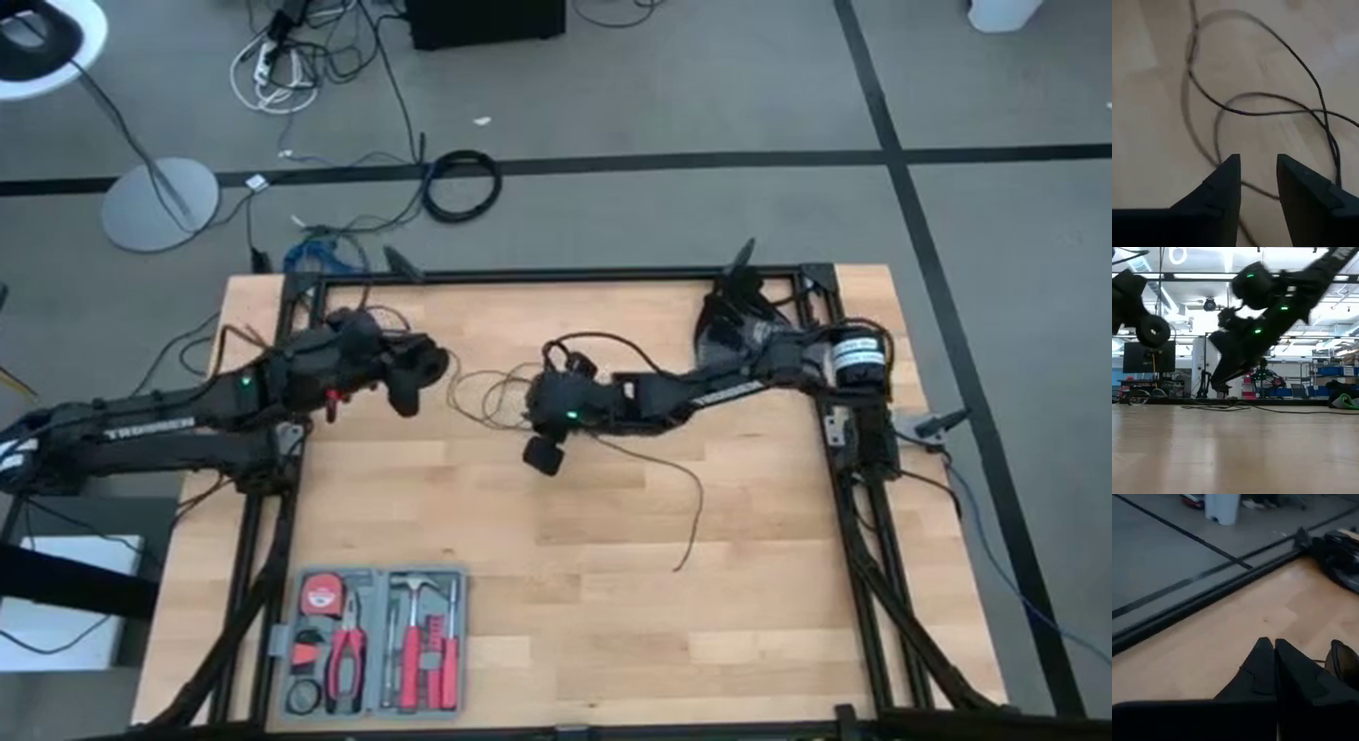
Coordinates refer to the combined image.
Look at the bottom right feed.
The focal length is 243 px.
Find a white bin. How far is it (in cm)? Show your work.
Location: (1223, 495)
Endpoints: (1204, 498), (1240, 498)
Apparent size = 1240 - 1204 = 36 px
Physical size ~ 40.6 cm
Distance from the camera = focal length * physical size / apparent size = 243 * 40.6 / 36 = 274.1 cm
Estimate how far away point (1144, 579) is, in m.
1.751
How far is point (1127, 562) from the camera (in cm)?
189.6
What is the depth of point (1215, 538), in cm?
244.5
